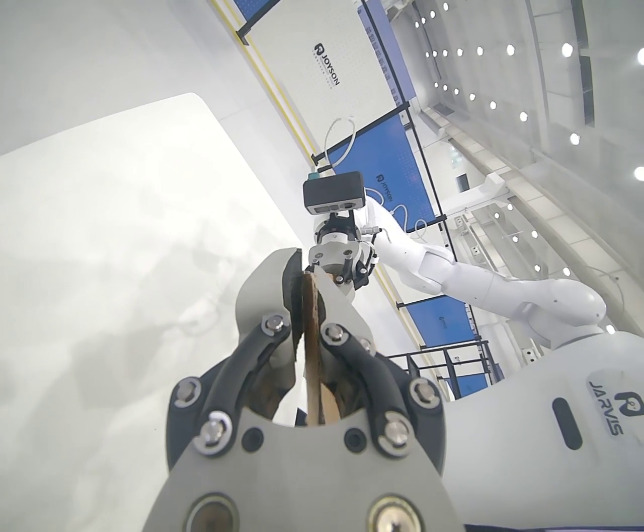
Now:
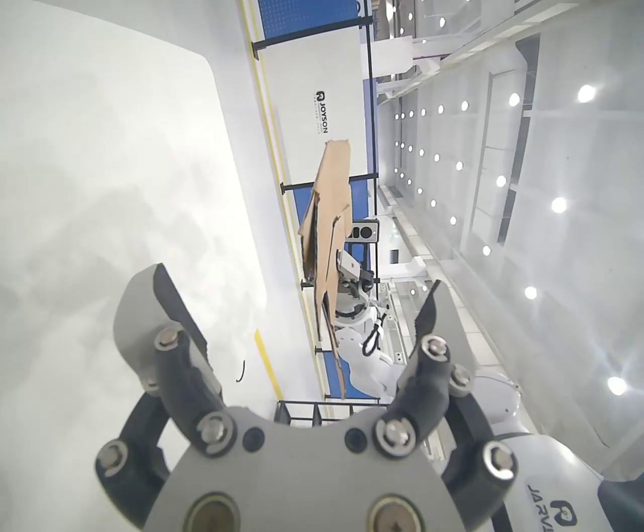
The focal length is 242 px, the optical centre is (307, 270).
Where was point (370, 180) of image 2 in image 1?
[402, 113]
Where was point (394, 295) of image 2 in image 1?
[474, 226]
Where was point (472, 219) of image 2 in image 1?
[546, 108]
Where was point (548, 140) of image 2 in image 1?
out of view
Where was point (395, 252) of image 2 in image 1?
[463, 177]
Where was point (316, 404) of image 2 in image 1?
[408, 355]
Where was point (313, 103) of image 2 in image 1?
[315, 60]
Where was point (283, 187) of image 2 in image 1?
[314, 158]
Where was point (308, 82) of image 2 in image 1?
[301, 40]
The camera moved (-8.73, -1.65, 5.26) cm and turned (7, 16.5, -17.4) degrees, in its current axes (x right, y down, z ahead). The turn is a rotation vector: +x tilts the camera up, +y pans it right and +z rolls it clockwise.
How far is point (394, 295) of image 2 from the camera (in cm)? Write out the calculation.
Match in image 1: (474, 226)
Lens distortion: small
With the camera's turn undone = (474, 226) rotated by (-7, -16.5, 17.4) degrees = (387, 295)
Parallax in x = 387 − 394 = -7 px, too small to triangulate
Depth by eye ≈ 624.5 cm
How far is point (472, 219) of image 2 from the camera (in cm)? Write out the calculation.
Match in image 1: (546, 108)
Lens distortion: too large to triangulate
Depth by eye ≈ 487.0 cm
